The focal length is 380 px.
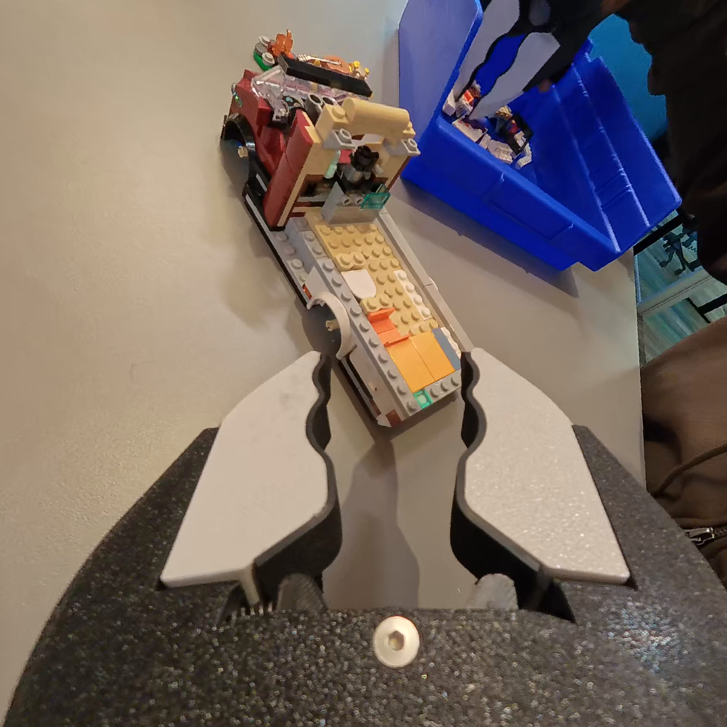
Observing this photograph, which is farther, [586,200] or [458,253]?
[586,200]

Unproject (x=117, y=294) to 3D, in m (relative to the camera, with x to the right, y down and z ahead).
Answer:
(-0.091, -0.025, 0.154)

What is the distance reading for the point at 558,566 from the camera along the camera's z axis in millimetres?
58

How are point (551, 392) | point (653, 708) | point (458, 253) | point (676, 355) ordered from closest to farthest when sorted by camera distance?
point (653, 708) < point (551, 392) < point (458, 253) < point (676, 355)

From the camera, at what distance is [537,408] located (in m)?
0.09

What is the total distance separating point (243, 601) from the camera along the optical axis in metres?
0.06

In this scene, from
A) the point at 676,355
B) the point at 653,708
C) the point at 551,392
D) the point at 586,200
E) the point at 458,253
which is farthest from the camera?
the point at 586,200

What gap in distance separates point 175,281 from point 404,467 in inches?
4.99

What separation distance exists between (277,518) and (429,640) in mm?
34

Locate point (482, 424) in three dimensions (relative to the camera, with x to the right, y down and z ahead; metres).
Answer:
(0.029, 0.015, 0.090)

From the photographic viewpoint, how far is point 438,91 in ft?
0.79

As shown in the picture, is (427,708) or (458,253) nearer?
(427,708)

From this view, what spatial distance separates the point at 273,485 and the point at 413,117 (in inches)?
11.44

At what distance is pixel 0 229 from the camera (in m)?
0.15

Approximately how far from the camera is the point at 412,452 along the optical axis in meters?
0.18

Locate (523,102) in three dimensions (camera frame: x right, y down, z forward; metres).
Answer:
(0.200, -0.322, 0.473)

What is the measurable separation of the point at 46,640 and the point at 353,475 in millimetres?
115

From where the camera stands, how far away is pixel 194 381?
151 mm

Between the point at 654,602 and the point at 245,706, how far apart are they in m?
0.06

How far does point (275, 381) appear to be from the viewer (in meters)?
0.11

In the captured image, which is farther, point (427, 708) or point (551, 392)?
point (551, 392)

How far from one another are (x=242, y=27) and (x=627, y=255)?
49.0cm

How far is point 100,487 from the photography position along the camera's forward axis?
123 mm
